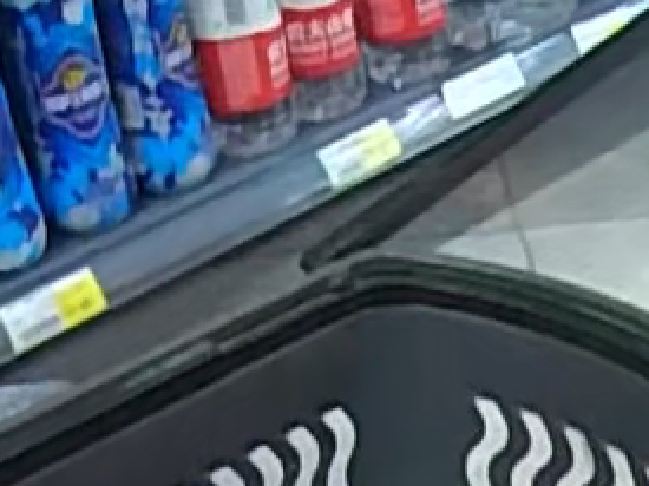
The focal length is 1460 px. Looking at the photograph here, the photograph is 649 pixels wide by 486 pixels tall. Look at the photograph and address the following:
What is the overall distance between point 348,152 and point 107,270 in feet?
0.88

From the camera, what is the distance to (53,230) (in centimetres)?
127.0

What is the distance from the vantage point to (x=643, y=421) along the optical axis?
691 millimetres

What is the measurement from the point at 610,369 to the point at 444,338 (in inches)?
3.38

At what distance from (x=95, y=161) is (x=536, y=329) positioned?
1.986 ft

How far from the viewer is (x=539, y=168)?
1.71 meters

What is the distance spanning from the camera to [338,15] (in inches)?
54.67

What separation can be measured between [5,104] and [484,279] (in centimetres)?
57.3

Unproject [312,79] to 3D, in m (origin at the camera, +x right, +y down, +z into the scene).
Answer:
(-0.011, -0.159, 1.399)

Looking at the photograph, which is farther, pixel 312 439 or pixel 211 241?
pixel 211 241

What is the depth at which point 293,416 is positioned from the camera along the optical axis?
0.75m

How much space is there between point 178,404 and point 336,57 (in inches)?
29.47

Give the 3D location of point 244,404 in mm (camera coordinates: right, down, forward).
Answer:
(-40, 80, 735)

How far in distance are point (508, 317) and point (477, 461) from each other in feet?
0.29

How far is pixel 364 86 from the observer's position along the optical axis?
148.7 centimetres

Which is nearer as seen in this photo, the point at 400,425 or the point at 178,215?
the point at 400,425

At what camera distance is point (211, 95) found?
134.2cm

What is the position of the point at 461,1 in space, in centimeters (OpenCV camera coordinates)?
(14.5, -25.5, 152.3)

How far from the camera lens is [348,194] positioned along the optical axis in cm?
135.0

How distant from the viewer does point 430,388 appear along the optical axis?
2.493 ft
